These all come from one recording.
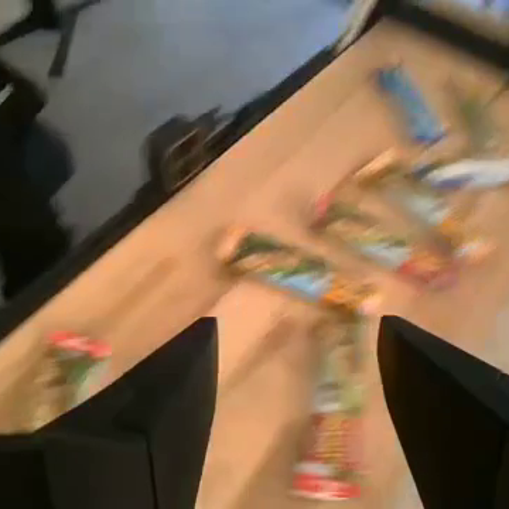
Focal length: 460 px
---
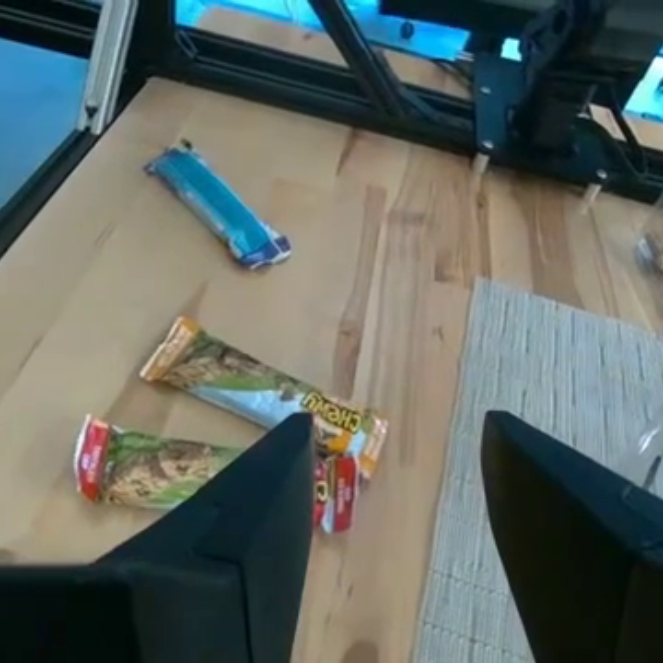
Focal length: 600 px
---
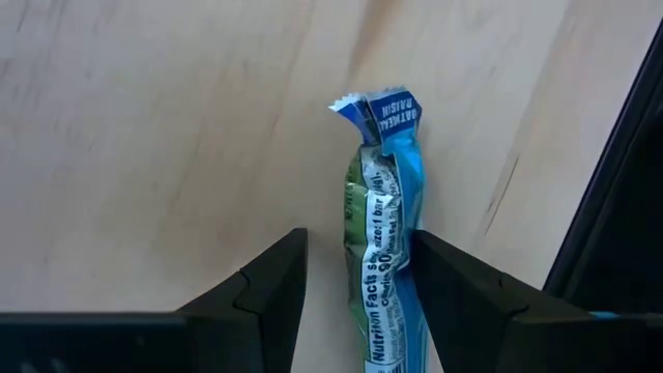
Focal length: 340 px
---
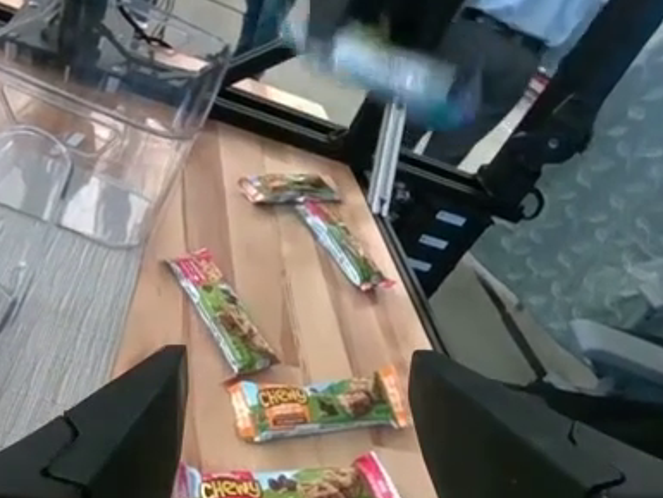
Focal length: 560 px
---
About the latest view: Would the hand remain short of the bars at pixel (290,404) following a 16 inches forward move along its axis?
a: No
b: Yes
a: No
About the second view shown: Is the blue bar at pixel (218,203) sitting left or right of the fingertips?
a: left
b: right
a: left
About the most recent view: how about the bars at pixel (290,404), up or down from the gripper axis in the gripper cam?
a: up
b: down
b: down
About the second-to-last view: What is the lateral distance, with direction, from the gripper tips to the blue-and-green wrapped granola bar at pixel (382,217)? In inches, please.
Right: 0.1 inches
